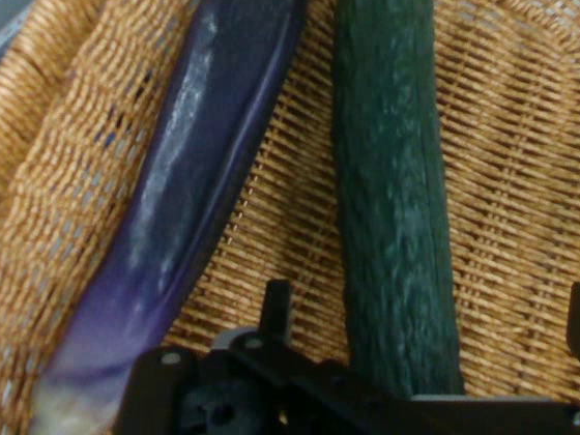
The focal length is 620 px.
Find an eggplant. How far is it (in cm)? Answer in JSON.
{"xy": [203, 177], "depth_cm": 21.4}
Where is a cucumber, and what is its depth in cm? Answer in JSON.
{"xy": [389, 186], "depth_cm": 19.6}
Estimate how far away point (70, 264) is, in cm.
22.3
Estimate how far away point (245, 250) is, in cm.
24.2
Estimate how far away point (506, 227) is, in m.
0.243
